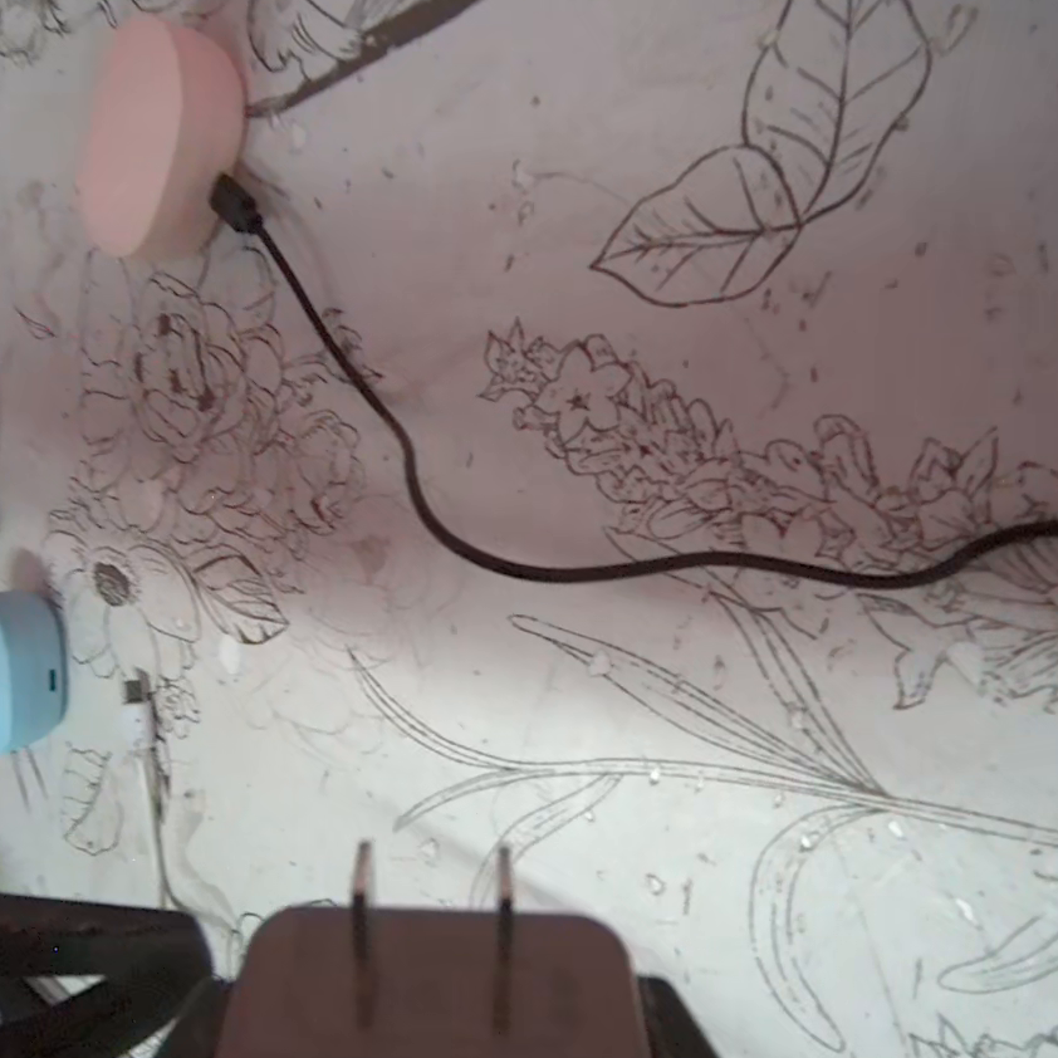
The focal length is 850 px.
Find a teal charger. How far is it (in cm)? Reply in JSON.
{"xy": [13, 640], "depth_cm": 31.6}
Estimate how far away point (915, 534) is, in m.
0.146
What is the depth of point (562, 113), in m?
0.176
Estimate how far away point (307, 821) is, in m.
0.257
